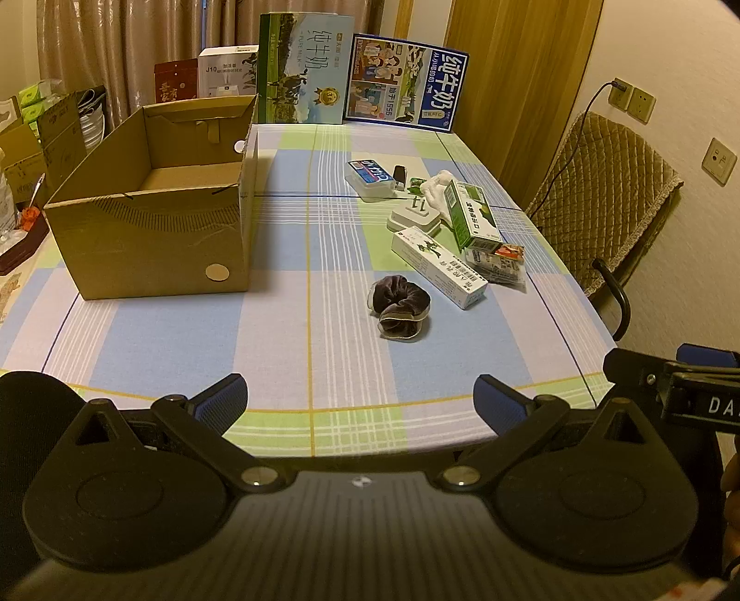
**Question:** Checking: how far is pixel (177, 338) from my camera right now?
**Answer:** approx. 12.0 in

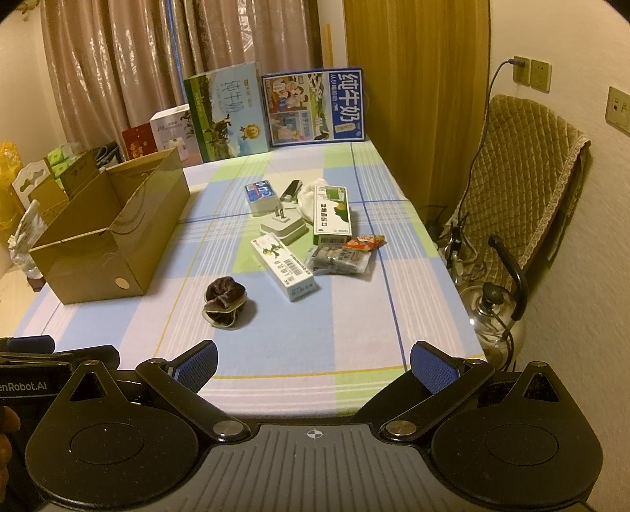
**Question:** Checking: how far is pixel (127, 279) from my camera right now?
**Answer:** approx. 15.3 in

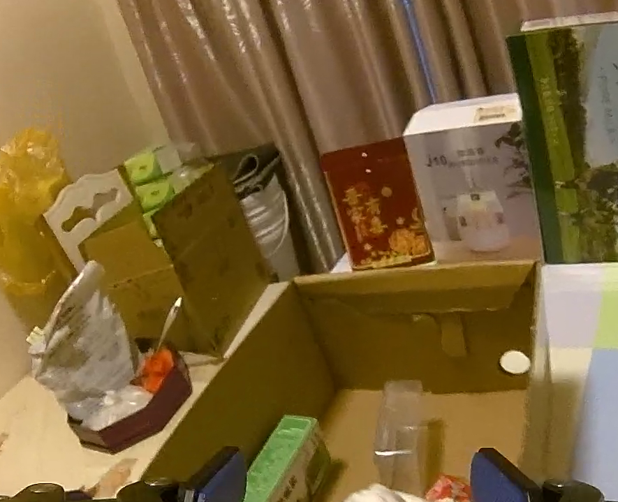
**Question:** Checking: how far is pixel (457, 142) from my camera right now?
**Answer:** approx. 21.6 in

